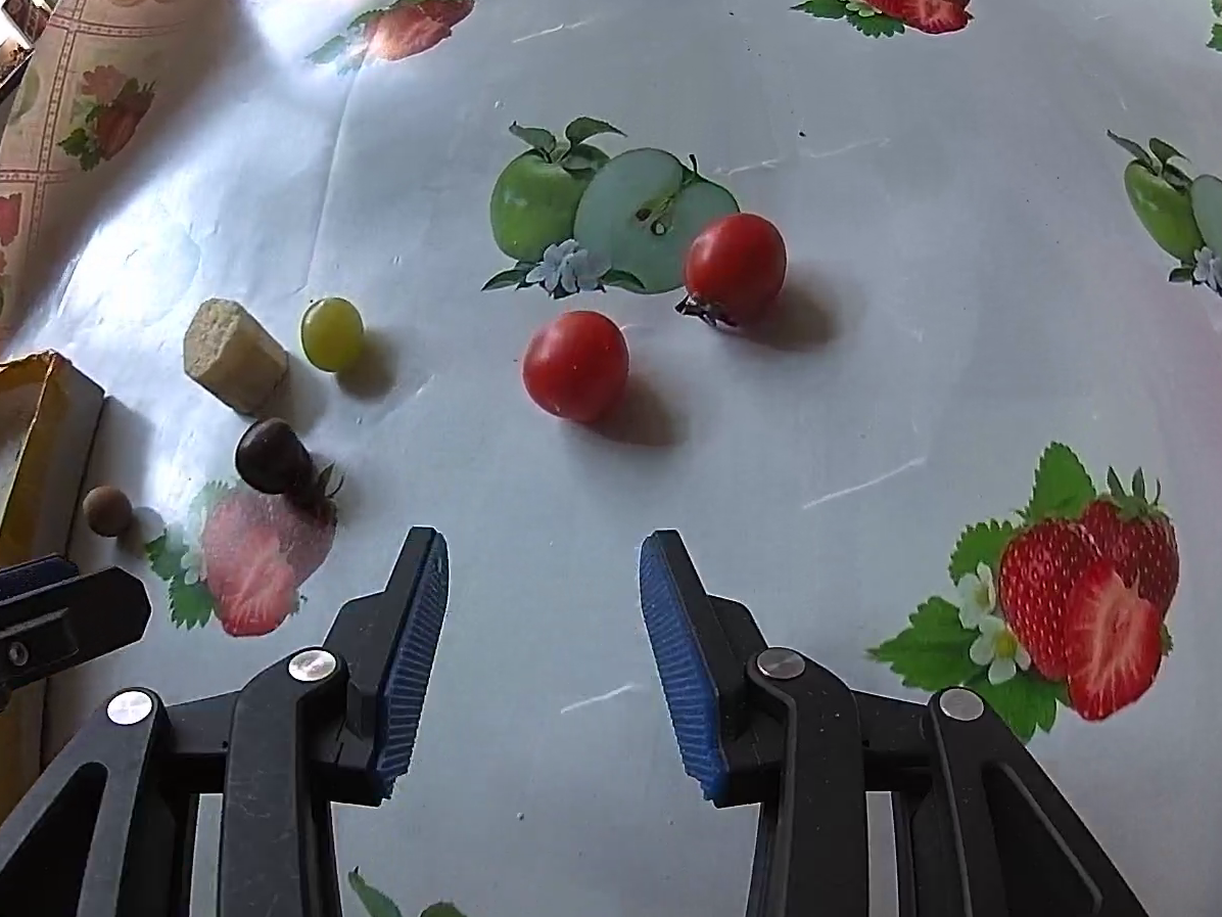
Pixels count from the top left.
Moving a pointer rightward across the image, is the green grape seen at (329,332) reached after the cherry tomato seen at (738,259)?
no
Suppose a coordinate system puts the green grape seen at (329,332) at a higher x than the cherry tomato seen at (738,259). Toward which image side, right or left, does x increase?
left
